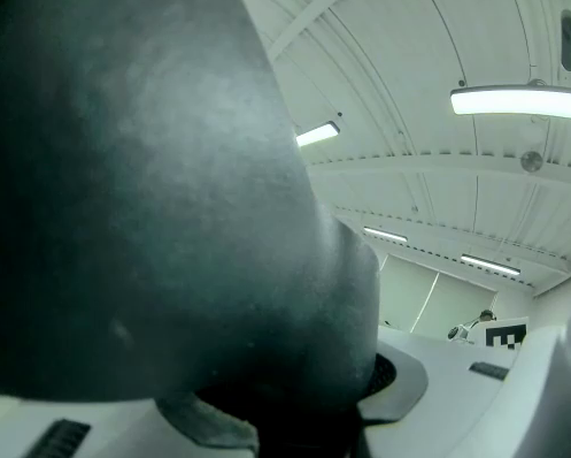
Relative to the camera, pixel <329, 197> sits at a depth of 16ft.
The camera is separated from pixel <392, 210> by 11ft.
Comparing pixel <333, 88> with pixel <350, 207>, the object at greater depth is pixel <350, 207>.
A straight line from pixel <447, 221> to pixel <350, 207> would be 8ft long.
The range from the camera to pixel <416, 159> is 6ft.
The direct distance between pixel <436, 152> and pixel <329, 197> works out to 11ft.
